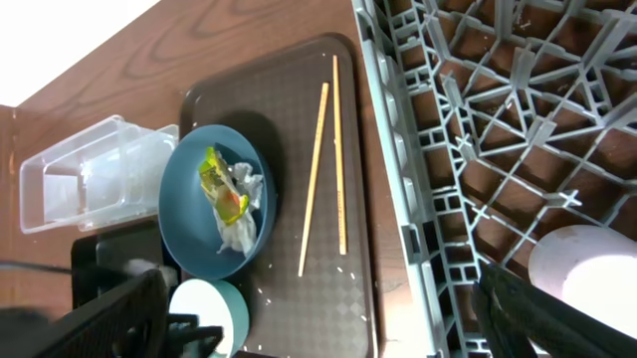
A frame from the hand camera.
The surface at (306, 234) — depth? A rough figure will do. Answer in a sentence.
The surface at (306, 234) sits about 395 mm away.

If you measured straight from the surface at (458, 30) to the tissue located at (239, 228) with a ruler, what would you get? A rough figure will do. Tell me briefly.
About 330 mm, straight-line.

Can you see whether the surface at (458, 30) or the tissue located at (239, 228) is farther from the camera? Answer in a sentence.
That would be the tissue located at (239, 228).

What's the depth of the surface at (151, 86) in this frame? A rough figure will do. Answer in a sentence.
The camera is 582 mm from the surface at (151, 86).

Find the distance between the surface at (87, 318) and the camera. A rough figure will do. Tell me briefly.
Approximately 65 mm.

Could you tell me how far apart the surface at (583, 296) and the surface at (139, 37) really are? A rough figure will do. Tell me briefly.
approx 733 mm

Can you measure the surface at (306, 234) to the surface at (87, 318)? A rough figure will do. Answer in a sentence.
The distance is about 334 mm.

